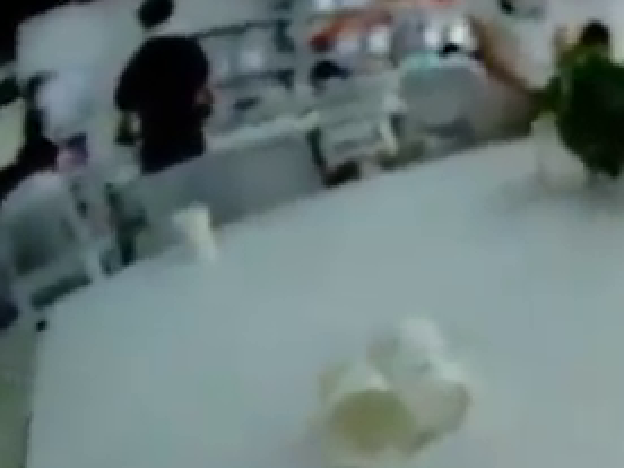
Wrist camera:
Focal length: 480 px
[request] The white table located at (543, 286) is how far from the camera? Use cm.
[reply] Around 53.3 cm.
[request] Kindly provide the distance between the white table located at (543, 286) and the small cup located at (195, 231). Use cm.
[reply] Around 65.7 cm.
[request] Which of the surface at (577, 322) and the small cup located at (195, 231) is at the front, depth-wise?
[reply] The surface at (577, 322).
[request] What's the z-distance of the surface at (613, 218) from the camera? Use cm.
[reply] Around 68.3 cm.
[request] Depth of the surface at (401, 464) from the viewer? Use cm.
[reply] Around 33.8 cm.
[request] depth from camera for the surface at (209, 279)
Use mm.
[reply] Around 831 mm.
